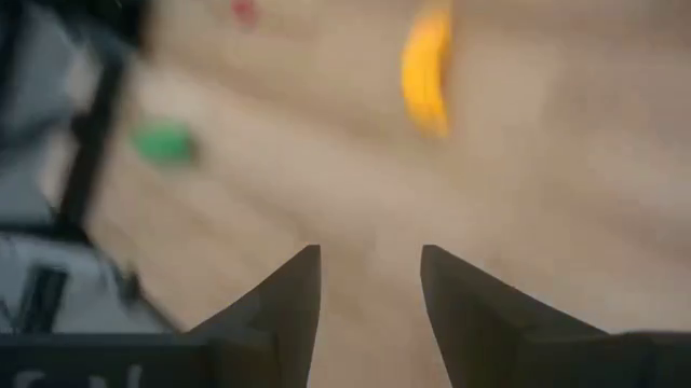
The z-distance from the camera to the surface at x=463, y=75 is 30.6 cm.
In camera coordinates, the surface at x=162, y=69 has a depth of 51.3 cm.
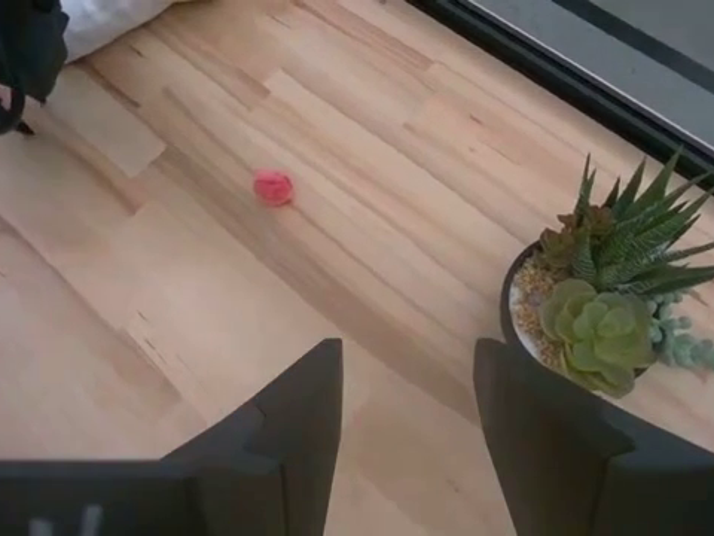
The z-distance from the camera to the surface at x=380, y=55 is 43.7 cm.
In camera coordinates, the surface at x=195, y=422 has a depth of 34.4 cm.
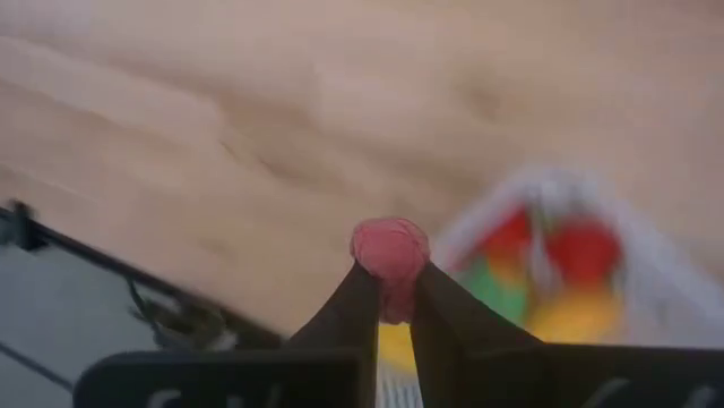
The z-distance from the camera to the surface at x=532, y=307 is 26.6 cm.
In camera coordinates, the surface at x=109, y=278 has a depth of 40.8 cm.
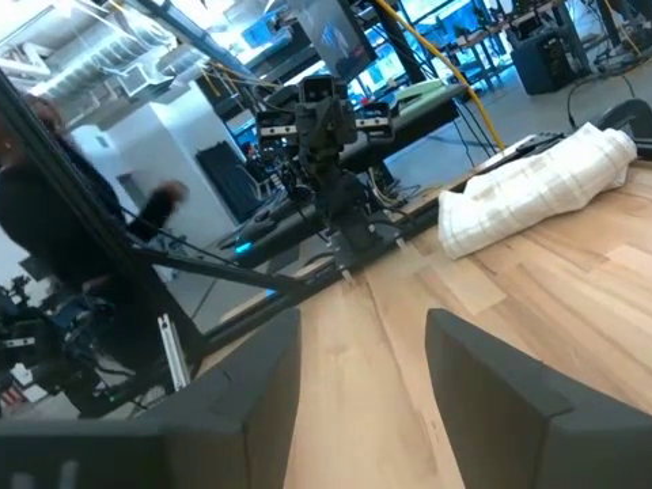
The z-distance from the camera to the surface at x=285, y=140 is 58.3 cm.
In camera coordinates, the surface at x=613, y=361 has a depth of 31.7 cm.
